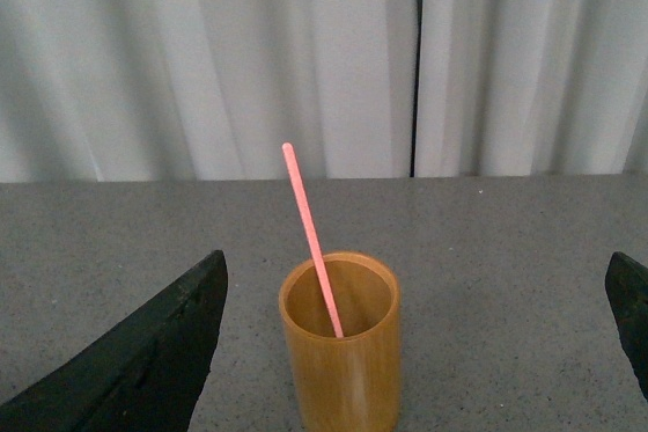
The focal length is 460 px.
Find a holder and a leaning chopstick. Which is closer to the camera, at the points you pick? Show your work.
Holder: pixel (341, 354), depth ≈ 27.6 cm
Leaning chopstick: pixel (310, 235), depth ≈ 32.5 cm
Depths: 27.6 < 32.5
Answer: holder
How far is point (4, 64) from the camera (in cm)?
61.3
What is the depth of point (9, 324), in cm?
44.8
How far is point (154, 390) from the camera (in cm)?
7.2
